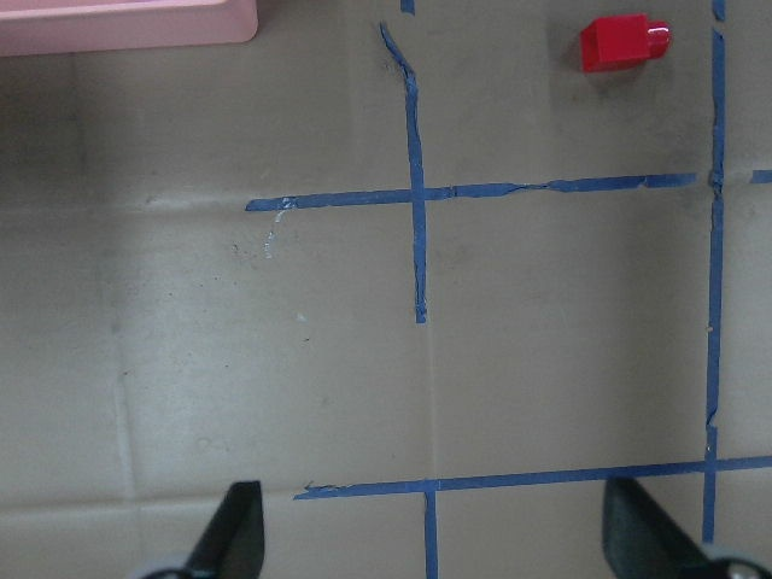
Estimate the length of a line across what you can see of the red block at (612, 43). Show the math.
Physical size ~ 6.2 cm
Edge pixels: (580, 47), (671, 36)
Size in the image = sqrt((671 - 580)**2 + (47 - 36)**2) = 92 px
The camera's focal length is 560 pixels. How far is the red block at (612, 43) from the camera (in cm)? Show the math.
Depth = focal length * physical size / size in the image = 560 * 6.2 / 92 = 37.7 cm
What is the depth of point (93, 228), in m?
0.431
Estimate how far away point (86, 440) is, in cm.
45.5
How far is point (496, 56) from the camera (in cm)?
42.0
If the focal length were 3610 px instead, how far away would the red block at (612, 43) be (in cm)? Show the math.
Depth = focal length * physical size / size in the image = 3610 * 6.2 / 92 = 243.3 cm
